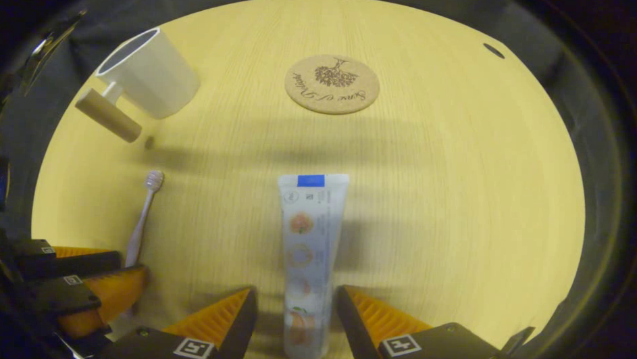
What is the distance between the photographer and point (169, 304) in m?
0.12

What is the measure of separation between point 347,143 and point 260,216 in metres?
0.09

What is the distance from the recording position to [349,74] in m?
0.19

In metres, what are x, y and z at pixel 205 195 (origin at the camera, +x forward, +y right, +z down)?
(0.154, -0.088, 0.013)

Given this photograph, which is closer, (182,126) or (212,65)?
(182,126)

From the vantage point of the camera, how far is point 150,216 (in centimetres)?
14.8

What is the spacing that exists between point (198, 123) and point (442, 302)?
276mm

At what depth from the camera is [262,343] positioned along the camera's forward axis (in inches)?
4.52

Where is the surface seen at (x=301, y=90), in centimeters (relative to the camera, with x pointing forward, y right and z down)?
(18.1, -1.3, -9.2)

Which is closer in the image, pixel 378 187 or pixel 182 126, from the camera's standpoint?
pixel 378 187

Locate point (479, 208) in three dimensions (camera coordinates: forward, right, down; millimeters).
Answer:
(147, 140, 24)

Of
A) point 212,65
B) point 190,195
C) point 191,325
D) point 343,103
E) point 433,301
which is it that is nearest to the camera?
point 191,325

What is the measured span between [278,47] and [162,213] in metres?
0.24

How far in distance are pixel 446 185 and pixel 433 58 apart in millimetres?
195

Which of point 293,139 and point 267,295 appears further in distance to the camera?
point 293,139

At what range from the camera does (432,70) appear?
0.654 feet

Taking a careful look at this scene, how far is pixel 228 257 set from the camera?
0.452 feet

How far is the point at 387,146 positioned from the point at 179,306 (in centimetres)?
22.9

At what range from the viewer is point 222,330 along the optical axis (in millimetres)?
73

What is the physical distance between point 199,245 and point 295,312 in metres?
0.09

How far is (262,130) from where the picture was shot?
17.1 cm

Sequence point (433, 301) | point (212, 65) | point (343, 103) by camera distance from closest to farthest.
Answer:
point (433, 301)
point (343, 103)
point (212, 65)

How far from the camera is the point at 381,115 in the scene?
6.91 inches
